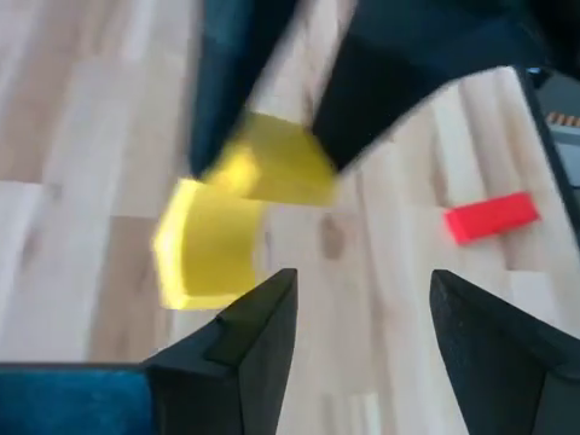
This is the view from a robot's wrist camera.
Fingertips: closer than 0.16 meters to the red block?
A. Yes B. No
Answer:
B. No
